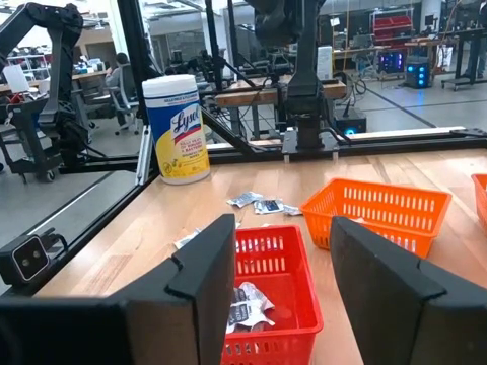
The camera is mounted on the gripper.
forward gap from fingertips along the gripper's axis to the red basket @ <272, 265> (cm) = 24
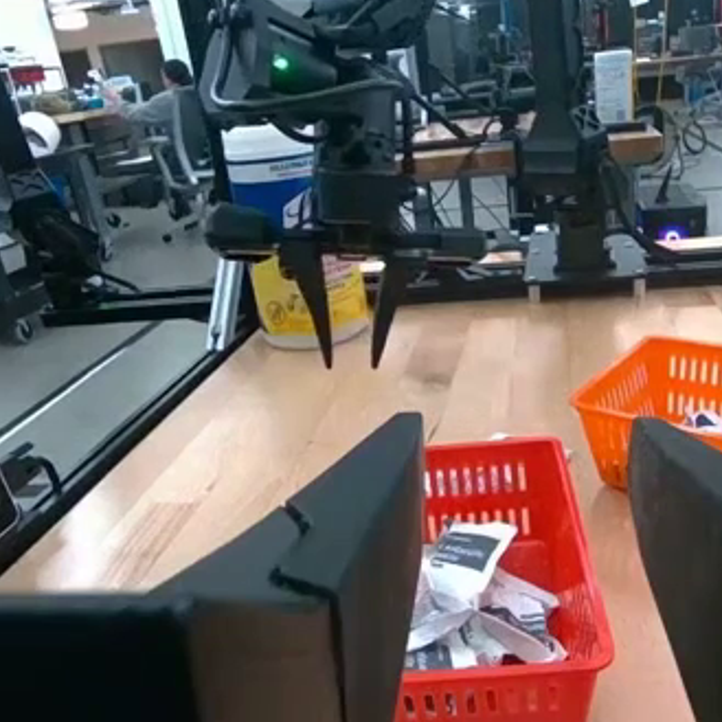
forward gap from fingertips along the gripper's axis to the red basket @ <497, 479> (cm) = 23
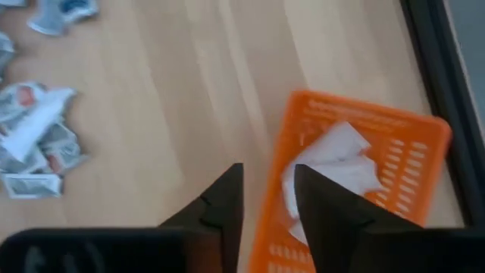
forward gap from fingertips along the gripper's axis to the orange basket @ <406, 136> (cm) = 9
